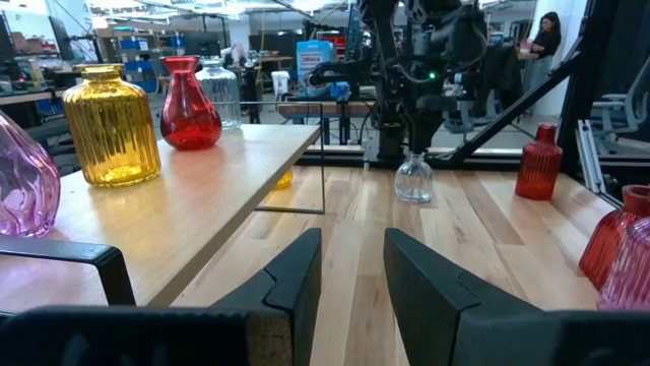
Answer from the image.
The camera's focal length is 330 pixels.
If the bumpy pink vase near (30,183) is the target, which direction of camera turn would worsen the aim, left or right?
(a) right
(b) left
a

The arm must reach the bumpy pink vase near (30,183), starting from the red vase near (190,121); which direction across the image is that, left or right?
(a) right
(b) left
b

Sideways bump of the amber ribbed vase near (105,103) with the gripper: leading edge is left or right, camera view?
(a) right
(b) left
b

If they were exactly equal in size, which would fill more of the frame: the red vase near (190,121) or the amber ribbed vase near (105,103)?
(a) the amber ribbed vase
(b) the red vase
a

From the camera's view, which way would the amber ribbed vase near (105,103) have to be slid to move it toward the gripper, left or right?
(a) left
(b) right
b

